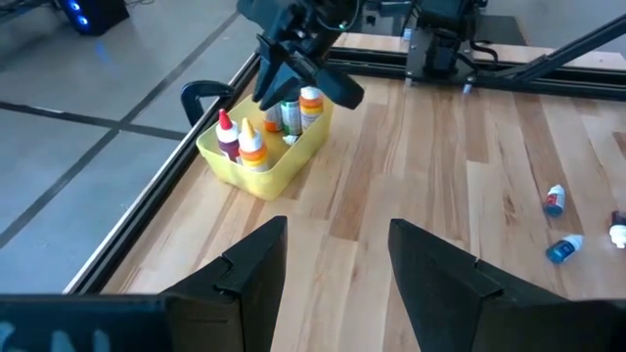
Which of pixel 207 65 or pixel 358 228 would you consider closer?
pixel 358 228

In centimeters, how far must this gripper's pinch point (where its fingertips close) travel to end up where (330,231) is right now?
30.1

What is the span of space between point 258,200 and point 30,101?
269.2 centimetres

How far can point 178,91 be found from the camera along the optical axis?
2222mm

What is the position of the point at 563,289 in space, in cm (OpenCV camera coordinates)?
(27.1, 12.1, 34.2)

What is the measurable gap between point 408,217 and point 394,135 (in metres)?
0.164

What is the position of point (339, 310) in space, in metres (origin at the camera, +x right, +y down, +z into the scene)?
(0.027, 0.141, 0.339)

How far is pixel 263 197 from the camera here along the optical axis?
17.19 inches

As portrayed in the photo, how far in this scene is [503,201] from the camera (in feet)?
1.390

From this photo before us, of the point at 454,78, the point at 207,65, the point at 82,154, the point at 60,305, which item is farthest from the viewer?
the point at 207,65

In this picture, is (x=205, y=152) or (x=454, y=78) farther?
(x=454, y=78)

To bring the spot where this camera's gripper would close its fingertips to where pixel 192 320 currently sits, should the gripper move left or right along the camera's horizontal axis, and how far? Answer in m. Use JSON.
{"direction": "left", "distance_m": 0.025}

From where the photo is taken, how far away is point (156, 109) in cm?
209.6

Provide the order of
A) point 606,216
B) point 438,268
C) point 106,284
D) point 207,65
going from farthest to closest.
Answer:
point 207,65 → point 606,216 → point 106,284 → point 438,268

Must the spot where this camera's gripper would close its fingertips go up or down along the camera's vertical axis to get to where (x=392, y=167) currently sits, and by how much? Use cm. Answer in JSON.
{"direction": "up", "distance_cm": 3.6}

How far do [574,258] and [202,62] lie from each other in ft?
8.688

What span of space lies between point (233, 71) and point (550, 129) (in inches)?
87.13

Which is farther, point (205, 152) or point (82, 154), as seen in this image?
point (82, 154)

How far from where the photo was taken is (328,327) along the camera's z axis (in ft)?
1.077

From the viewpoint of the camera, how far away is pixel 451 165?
0.472 m

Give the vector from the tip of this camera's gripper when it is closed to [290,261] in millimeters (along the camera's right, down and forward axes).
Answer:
(-39, 80, 270)

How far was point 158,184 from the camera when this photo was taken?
0.454 m

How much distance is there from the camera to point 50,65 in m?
2.572

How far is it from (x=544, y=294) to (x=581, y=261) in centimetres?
40.8

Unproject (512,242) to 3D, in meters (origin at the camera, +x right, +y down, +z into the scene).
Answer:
(0.240, 0.077, 0.384)

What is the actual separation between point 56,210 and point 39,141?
0.673 meters

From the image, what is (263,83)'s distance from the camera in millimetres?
396
